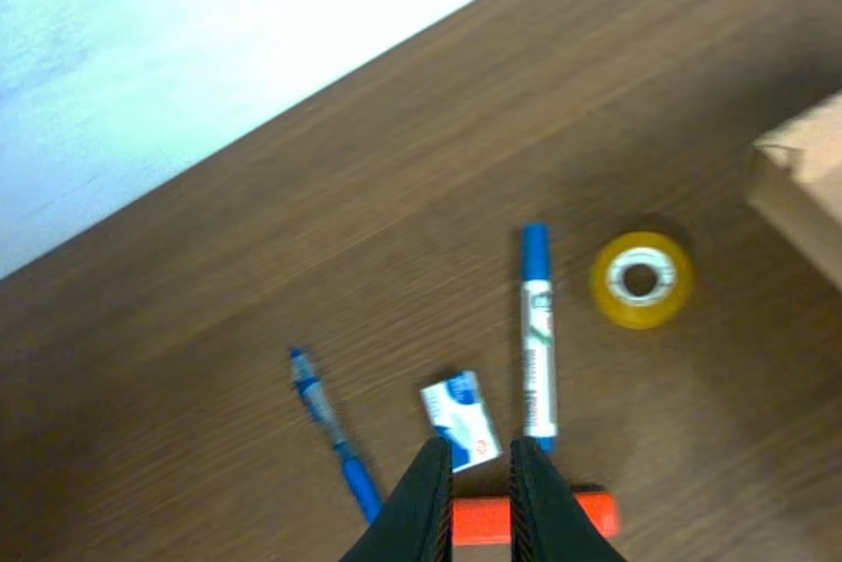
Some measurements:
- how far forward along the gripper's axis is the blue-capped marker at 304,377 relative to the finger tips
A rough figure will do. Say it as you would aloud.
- two hundred eight millimetres
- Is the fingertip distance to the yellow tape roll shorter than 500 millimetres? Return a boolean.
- true
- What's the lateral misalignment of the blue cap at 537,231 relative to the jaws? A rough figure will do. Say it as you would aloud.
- thirty-two millimetres right
